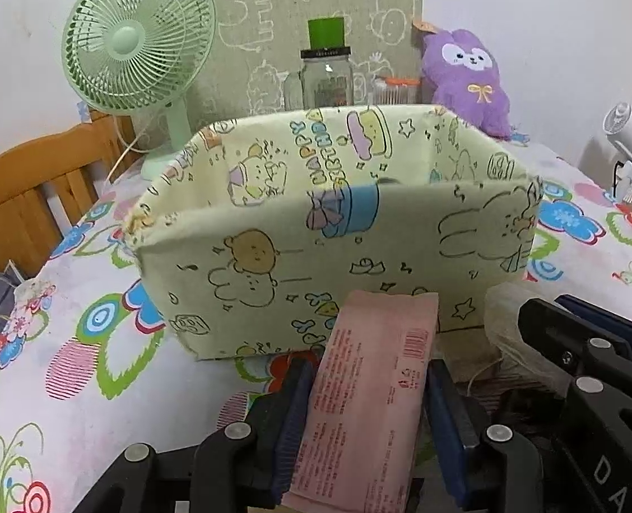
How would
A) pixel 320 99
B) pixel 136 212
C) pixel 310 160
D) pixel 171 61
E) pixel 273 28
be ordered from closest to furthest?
pixel 136 212, pixel 310 160, pixel 171 61, pixel 320 99, pixel 273 28

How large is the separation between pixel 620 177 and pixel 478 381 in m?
0.696

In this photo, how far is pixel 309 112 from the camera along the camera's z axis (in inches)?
9.86

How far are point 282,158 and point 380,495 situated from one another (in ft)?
0.790

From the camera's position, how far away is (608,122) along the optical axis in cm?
49.1

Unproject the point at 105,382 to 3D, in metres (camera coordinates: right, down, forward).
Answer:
(-0.144, 0.080, 0.189)

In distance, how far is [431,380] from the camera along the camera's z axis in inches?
3.97

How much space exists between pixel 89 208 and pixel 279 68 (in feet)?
1.601

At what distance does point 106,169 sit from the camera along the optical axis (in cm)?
58.7

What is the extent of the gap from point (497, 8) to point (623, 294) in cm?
59.0

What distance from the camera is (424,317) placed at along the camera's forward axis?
0.401 feet

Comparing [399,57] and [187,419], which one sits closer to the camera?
[187,419]

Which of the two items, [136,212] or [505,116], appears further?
[505,116]

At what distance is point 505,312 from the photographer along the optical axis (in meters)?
0.130

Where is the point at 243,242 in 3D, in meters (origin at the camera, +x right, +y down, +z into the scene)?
(-0.029, -0.006, 0.136)

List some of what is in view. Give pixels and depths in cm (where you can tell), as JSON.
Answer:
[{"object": "green fan", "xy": [138, 49], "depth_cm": 31.6}, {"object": "pale green fabric box", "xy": [306, 245], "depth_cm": 14.0}, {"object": "wooden chair", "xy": [14, 200]}, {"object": "flat pink packet", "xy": [367, 407], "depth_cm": 10.2}]

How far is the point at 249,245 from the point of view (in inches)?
5.42

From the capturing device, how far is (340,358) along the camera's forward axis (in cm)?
11.8
